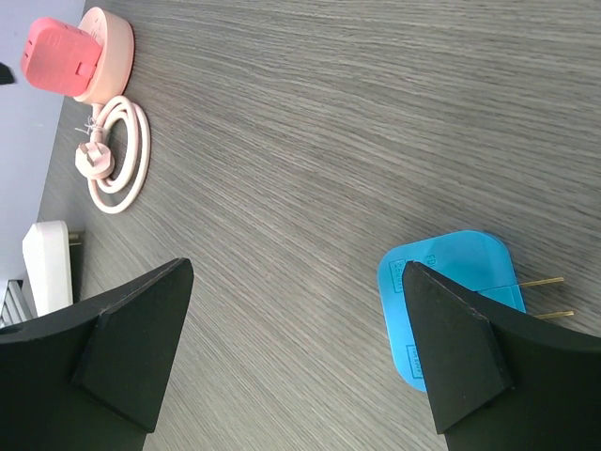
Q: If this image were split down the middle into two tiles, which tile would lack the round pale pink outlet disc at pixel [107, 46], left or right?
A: right
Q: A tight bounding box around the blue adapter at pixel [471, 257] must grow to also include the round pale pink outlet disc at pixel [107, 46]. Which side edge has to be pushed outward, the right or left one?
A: left
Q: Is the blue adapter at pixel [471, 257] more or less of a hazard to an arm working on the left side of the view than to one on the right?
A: less
